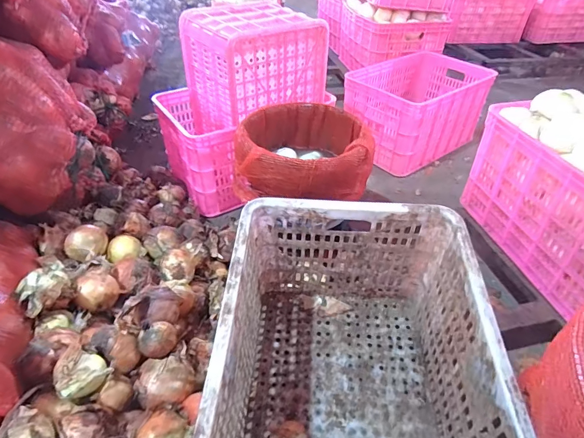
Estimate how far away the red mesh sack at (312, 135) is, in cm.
94.1
